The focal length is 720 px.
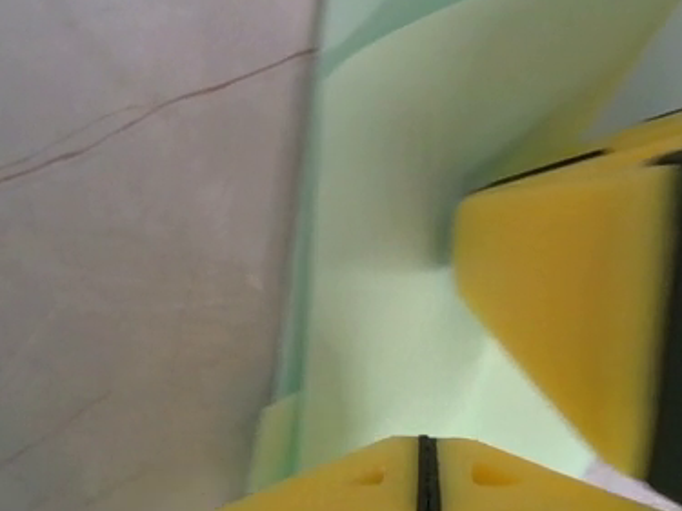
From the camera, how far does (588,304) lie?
78 millimetres

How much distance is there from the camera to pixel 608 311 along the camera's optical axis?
75mm

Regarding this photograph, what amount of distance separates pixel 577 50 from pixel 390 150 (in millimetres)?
38

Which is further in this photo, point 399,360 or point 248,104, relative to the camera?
point 399,360

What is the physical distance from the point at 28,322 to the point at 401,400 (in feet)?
0.183

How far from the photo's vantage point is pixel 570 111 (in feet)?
0.382

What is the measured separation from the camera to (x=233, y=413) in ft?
0.313

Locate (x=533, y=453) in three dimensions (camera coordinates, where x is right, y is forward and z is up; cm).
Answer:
(3.7, 13.6, -3.8)

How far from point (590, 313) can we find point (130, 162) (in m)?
0.053

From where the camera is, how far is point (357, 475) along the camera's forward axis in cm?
8.0

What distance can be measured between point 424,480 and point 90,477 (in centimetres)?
3.8

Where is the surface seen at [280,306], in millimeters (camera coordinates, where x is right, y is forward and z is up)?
(-8, 95, -6)

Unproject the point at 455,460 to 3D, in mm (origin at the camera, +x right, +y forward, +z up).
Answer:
(13, 81, -23)

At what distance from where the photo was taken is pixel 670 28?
5.13 inches

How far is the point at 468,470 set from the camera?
8.0 cm

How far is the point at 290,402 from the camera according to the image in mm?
100

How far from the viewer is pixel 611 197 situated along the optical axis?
7.2cm

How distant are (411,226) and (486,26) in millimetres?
32

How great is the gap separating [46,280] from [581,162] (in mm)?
68

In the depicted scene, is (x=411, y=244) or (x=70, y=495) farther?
(x=411, y=244)
